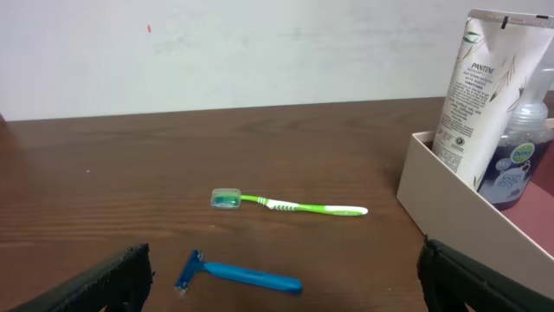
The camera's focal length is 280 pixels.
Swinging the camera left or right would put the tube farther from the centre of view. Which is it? Left.
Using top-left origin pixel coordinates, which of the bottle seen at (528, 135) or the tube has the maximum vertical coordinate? The bottle.
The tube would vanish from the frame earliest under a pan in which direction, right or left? Left.
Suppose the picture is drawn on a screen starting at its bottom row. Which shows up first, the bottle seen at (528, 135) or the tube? The bottle.
